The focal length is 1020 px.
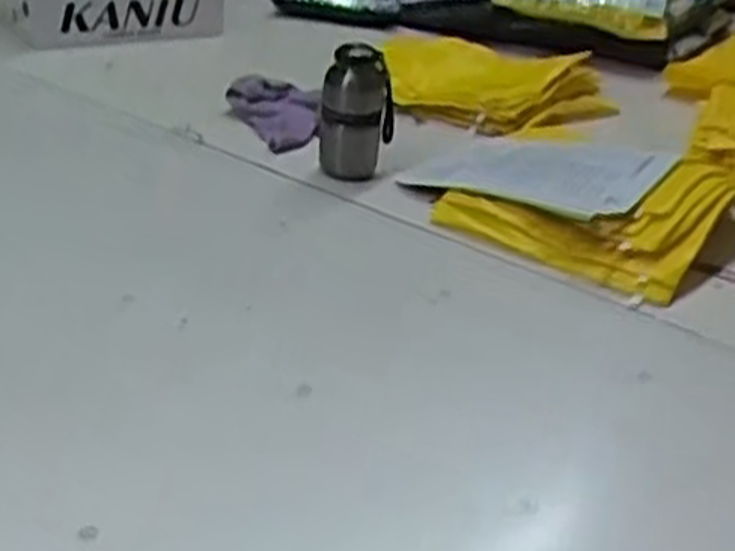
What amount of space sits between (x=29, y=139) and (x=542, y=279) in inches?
26.66

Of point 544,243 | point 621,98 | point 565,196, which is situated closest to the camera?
point 544,243

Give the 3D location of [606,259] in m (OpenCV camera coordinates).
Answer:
(0.267, -0.018, 1.144)

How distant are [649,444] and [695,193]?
33.2cm

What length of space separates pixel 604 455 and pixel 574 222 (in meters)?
0.28

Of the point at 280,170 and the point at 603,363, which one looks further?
the point at 280,170

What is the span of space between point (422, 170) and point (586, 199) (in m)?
0.25

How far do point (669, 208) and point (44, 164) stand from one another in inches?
29.20

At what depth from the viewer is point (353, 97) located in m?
1.28

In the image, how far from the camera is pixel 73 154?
4.098 feet

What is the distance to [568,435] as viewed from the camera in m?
1.00

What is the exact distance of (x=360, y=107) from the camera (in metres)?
1.28

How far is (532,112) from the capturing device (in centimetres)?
162.3

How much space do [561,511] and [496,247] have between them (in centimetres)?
30.4

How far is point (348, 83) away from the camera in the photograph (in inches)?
49.10

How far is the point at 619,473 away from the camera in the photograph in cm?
101.9

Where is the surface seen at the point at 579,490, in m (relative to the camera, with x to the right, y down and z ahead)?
(0.214, 0.217, 1.030)

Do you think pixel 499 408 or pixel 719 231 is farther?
pixel 719 231

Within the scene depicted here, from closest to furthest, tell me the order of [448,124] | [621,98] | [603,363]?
1. [603,363]
2. [448,124]
3. [621,98]

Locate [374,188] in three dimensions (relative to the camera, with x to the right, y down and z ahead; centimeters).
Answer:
(0.9, -11.0, 129.0)

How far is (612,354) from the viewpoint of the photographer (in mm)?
974

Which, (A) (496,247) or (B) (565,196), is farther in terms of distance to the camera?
(B) (565,196)

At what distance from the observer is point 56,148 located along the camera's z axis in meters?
1.27
